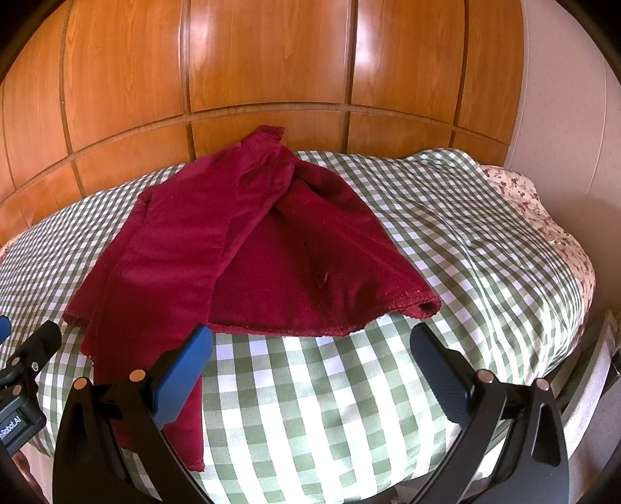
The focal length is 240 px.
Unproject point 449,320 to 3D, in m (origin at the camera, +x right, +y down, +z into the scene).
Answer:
(0.143, 0.061, 0.208)

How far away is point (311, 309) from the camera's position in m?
0.21

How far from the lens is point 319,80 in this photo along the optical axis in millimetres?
451

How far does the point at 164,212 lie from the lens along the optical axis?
287 mm

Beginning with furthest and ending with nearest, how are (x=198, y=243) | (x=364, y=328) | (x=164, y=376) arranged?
(x=198, y=243) > (x=364, y=328) > (x=164, y=376)

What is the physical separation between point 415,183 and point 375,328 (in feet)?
1.28

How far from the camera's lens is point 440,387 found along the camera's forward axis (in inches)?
2.87

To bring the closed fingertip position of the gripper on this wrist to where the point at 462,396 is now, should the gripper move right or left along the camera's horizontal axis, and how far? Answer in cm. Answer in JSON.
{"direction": "right", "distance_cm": 5.0}

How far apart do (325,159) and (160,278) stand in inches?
16.57

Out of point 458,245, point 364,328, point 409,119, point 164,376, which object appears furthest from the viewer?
point 409,119

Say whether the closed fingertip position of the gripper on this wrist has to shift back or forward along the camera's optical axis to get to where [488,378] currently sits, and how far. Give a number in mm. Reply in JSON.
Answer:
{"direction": "back", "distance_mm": 72}

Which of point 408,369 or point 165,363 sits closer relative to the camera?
point 165,363

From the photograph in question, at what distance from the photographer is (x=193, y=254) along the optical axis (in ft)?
0.76

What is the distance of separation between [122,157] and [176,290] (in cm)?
53.4

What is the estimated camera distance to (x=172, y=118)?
0.43 metres

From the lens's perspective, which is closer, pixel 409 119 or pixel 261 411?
pixel 261 411

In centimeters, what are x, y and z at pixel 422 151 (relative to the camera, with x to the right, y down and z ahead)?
(33.9, -32.4, 60.1)

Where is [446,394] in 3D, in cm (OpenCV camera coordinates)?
(5.2, 5.0, 6.8)

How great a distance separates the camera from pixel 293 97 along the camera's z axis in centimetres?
47.2

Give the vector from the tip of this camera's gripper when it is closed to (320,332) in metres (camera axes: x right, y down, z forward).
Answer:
(0.009, 0.025, 0.068)

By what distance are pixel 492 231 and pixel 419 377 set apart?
1.185 feet

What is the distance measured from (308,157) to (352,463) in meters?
0.53

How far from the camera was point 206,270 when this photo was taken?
218 mm

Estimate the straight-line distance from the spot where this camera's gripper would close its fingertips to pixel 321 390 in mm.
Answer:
73

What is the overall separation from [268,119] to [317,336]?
51.1 centimetres

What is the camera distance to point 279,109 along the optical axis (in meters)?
0.49

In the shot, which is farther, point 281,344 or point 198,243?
point 198,243
